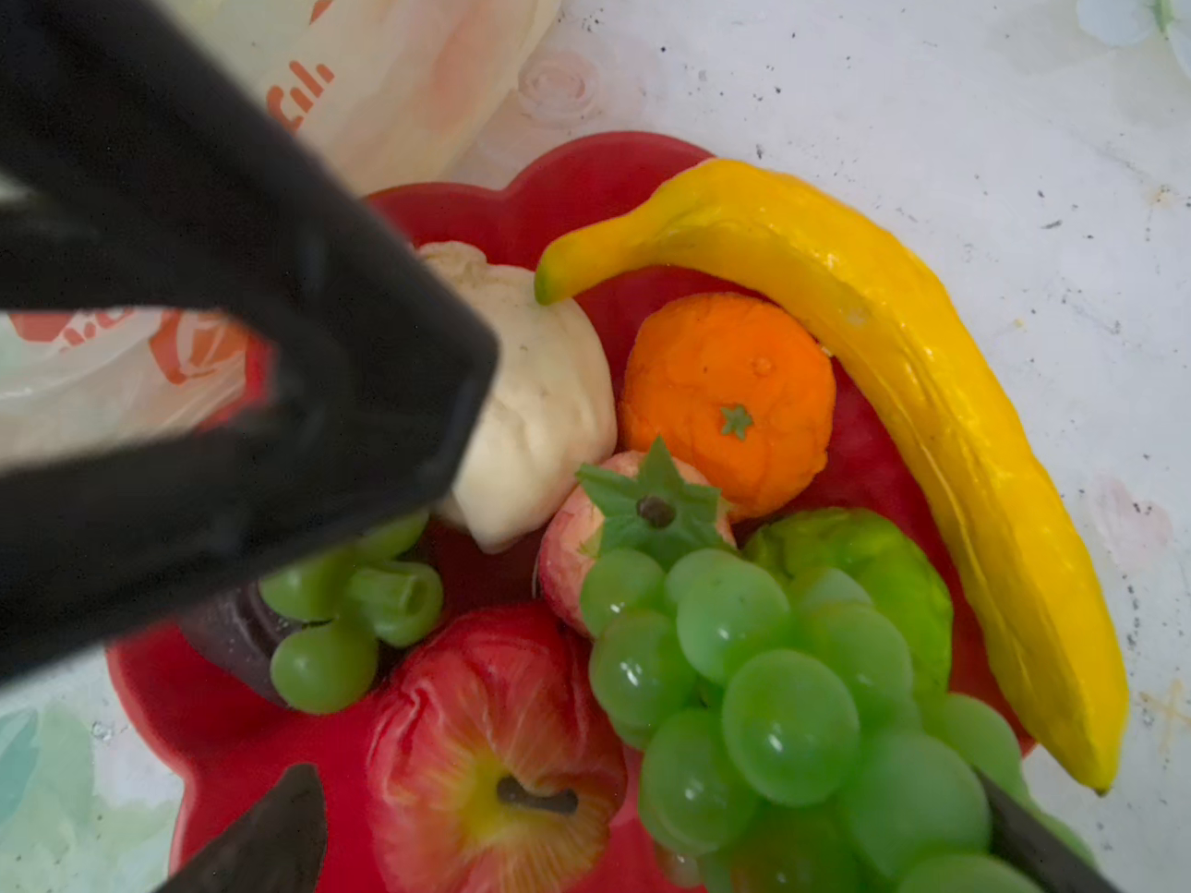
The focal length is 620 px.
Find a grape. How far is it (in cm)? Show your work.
Position in the image: (779, 706)
Edge pixels: (732, 761), (850, 693)
Apparent size = sqrt((850 - 732)^2 + (761 - 693)^2) = 136 px
Real size: about 1.8 cm
Depth = focal length * real size / apparent size = 620 * 1.8 / 136 = 8.2 cm
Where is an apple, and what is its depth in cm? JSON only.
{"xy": [493, 776], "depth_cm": 13.8}
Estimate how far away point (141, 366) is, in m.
0.15
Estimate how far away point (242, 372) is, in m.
0.17
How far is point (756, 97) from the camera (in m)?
0.27
